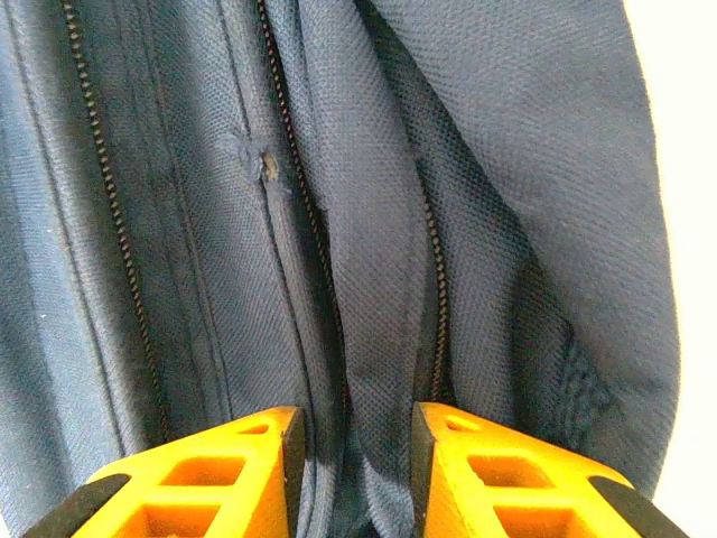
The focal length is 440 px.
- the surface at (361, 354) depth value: 91 millimetres
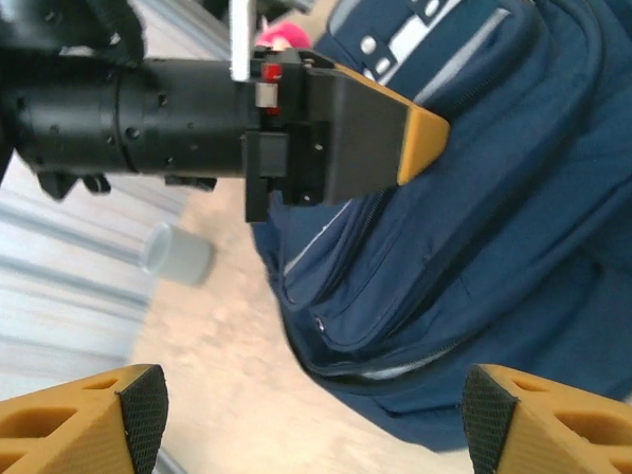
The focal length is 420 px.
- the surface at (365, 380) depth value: 265 millimetres
